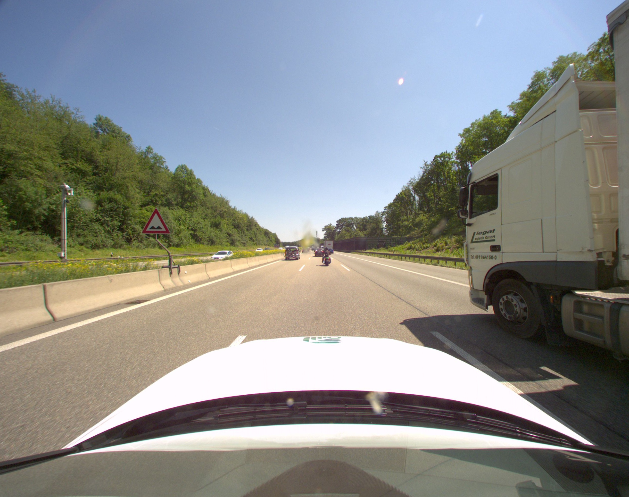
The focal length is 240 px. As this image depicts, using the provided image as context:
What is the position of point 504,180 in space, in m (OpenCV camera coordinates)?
(3.69, -1.30, 4.68)

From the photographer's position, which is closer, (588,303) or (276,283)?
(588,303)

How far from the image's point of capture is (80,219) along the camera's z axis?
34402 millimetres

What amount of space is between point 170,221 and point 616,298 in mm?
59004

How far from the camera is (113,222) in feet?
124

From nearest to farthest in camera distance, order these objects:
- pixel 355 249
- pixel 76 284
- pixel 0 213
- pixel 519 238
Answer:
pixel 519 238 → pixel 76 284 → pixel 0 213 → pixel 355 249

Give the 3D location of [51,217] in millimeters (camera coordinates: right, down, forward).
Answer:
(-35944, -3938, 31581)

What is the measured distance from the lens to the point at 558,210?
3186mm

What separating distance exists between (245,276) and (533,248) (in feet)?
40.9

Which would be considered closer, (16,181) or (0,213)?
(0,213)

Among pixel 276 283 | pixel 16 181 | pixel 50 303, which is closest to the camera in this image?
pixel 50 303

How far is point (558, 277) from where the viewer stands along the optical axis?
317 centimetres

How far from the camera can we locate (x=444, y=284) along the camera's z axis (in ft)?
31.7

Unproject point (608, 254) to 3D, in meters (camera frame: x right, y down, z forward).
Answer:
(3.26, 0.08, 2.64)

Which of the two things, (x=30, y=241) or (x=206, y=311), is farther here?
(x=30, y=241)

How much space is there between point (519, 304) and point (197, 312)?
6689 mm

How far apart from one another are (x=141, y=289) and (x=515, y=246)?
9941 millimetres

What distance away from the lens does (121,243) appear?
128ft

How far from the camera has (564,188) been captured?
3102 millimetres

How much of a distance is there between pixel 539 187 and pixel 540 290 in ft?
4.92

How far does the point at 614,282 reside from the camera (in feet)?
8.57

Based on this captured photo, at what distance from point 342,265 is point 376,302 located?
1434 centimetres

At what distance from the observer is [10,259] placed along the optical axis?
2196 cm
